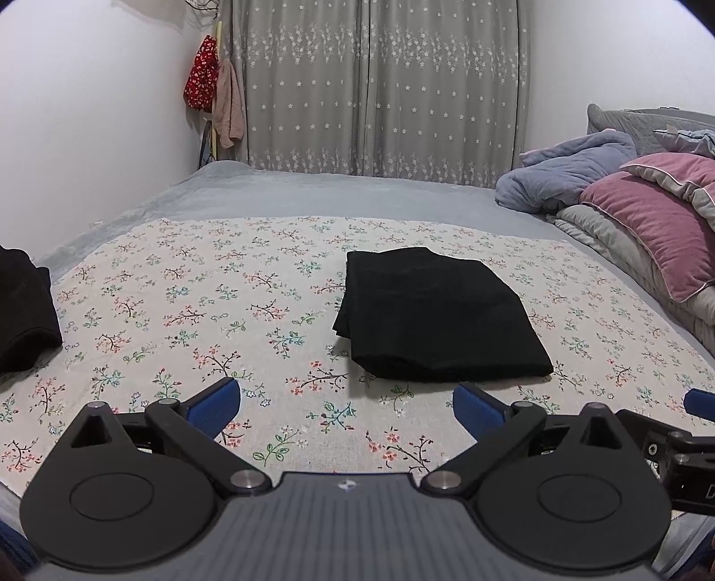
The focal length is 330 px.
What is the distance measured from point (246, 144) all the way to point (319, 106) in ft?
2.10

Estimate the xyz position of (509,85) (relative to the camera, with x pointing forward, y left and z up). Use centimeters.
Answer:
(191.7, -125.8, 172.1)

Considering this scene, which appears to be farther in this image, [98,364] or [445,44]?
[445,44]

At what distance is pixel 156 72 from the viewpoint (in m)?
1.47

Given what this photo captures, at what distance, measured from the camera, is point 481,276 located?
18.95 inches

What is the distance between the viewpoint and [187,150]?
6.924ft

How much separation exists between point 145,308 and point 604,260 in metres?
1.00

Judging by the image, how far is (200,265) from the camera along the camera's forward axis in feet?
1.70

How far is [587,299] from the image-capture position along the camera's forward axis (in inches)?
18.60

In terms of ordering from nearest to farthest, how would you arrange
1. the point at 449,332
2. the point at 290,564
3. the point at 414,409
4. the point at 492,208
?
the point at 290,564 → the point at 414,409 → the point at 449,332 → the point at 492,208

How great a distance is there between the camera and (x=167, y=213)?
2.772ft

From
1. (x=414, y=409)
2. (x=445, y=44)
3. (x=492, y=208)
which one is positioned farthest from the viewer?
(x=445, y=44)

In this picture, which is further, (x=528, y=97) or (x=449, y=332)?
(x=528, y=97)

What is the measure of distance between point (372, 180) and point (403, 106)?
1.26 meters

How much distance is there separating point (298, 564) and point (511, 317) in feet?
1.37

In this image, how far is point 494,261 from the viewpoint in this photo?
58.7 cm

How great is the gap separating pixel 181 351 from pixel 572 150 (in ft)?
5.31

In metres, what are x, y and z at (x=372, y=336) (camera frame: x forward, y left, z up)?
(0.335, -0.025, -0.029)

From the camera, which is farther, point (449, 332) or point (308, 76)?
point (308, 76)

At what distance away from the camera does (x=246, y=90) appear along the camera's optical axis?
6.831ft

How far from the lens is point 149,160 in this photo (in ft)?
5.54

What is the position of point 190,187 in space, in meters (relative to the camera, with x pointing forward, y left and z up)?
(1.127, 0.610, 0.465)

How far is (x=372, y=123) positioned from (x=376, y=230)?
6.111ft
